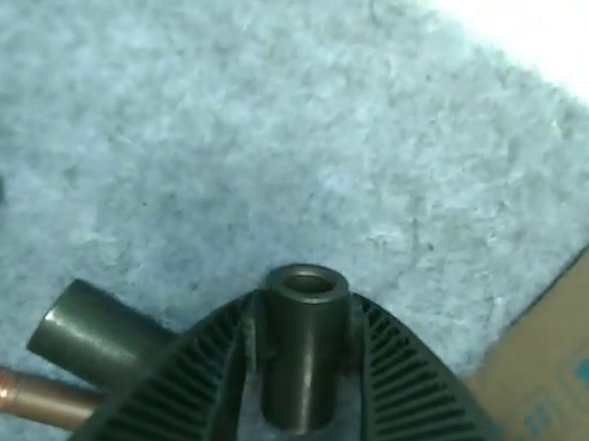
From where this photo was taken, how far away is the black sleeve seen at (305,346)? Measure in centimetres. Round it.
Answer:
Relative to the camera, the black sleeve seen at (305,346) sits at a depth of 11 centimetres.
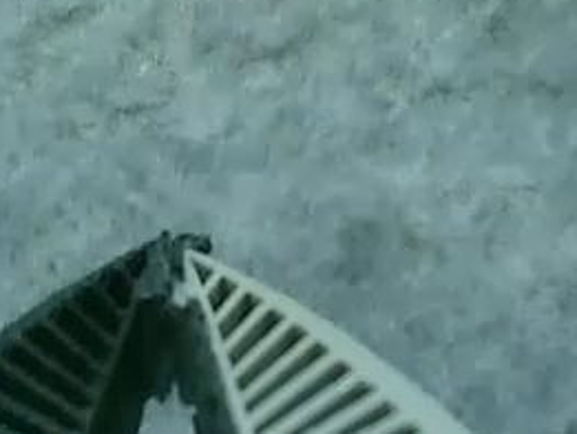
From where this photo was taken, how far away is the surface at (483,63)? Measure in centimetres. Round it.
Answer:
Relative to the camera, the surface at (483,63) sits at a depth of 18 centimetres.
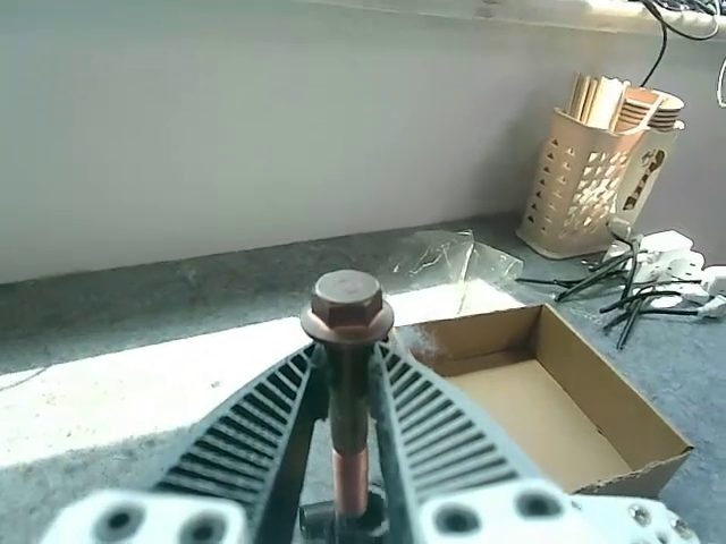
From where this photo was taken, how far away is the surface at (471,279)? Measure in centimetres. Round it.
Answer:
Relative to the camera, the surface at (471,279) sits at a depth of 55 centimetres.
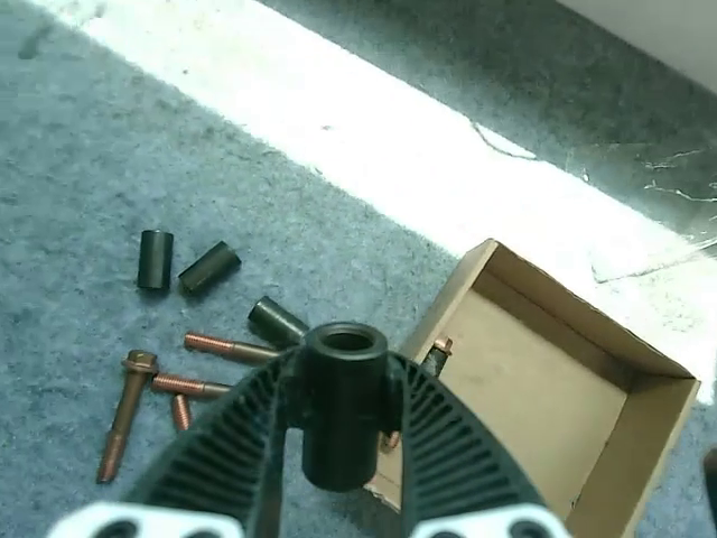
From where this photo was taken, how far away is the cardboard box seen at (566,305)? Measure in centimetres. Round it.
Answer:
Relative to the camera, the cardboard box seen at (566,305) sits at a depth of 31 centimetres.
